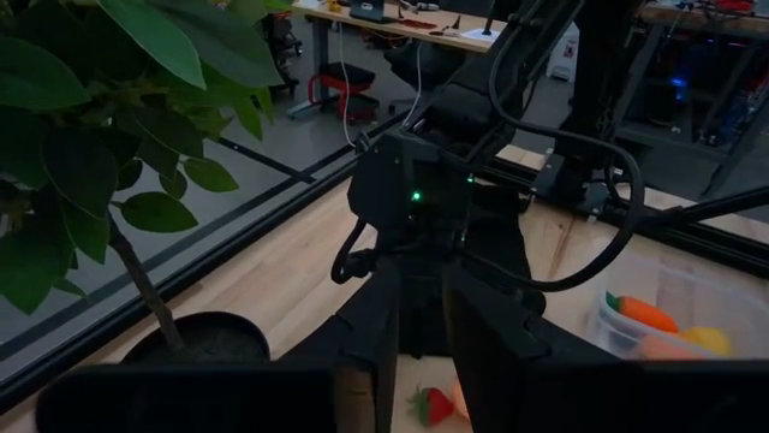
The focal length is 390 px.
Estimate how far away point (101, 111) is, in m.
0.130
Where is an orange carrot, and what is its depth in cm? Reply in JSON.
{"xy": [631, 307], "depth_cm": 47.0}
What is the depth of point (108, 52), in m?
0.122
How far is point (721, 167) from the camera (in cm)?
228.1
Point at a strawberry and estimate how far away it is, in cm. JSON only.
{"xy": [430, 404], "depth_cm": 39.7}
